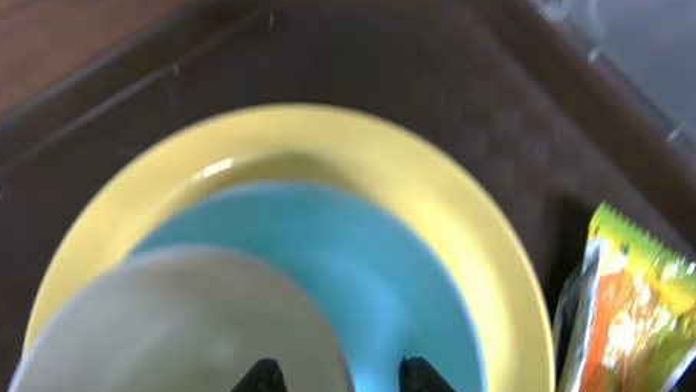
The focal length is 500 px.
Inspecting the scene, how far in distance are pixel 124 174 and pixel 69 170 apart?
46 mm

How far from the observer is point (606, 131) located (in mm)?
204

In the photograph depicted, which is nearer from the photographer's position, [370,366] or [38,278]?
[370,366]

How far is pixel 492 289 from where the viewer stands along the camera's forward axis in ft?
0.589

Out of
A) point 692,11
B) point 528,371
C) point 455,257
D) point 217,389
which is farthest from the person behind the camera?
point 692,11

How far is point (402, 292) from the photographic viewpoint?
15.4 cm

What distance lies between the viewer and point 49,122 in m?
0.223

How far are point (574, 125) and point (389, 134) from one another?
0.262 feet

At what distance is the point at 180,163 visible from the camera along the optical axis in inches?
7.73

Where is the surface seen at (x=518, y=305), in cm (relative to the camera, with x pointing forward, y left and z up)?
(17.3, -5.9, -3.8)

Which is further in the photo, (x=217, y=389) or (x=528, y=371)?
(x=528, y=371)

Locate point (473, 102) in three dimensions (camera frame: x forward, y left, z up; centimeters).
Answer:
(21.4, -5.3, 4.0)

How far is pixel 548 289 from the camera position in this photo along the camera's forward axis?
0.615 feet

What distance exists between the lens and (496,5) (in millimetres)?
222

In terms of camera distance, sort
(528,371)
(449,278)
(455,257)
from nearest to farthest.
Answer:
1. (449,278)
2. (528,371)
3. (455,257)

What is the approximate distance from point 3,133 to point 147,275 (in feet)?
0.538

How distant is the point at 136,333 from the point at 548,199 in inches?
6.23

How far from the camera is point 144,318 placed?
110mm

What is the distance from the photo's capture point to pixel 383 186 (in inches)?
7.70

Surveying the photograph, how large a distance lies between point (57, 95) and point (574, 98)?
0.230 metres

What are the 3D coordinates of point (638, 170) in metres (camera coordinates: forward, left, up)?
(0.198, -0.115, 0.010)

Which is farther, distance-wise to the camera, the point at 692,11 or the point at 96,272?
the point at 692,11

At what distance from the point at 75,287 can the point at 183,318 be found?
97 millimetres
